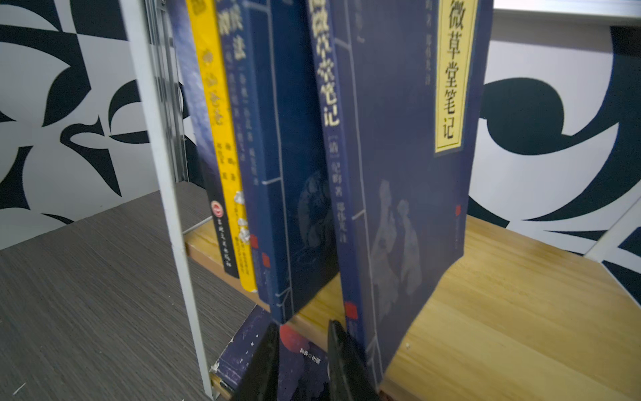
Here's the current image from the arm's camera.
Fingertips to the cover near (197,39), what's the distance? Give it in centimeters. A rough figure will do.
Estimated at 11 centimeters.
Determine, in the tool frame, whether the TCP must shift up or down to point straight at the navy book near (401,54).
Shift up.
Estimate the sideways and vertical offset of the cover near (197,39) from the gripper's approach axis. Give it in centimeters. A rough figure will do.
Shift 4 centimeters to the left and 10 centimeters up.
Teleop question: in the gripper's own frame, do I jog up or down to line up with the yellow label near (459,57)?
You'd move up.
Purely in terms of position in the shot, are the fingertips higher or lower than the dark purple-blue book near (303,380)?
In the shot, the fingertips appear higher than the dark purple-blue book near (303,380).
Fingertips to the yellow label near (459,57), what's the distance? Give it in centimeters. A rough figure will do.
Estimated at 15 centimeters.
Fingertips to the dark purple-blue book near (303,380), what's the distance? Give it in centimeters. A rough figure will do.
Estimated at 14 centimeters.
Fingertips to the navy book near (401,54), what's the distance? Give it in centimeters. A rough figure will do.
Estimated at 11 centimeters.
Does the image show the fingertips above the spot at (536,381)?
Yes.
